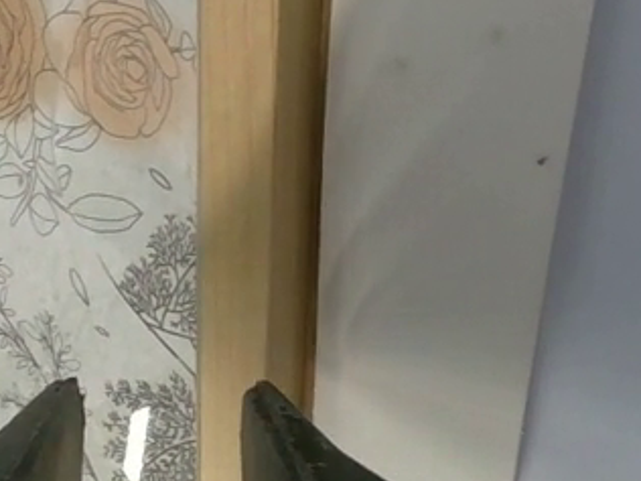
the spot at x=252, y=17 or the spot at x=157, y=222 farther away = spot at x=157, y=222
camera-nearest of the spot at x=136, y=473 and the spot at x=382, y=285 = spot at x=382, y=285
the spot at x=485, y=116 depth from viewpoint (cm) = 13.5
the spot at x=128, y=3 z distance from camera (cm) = 16.2
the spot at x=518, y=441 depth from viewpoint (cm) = 14.6
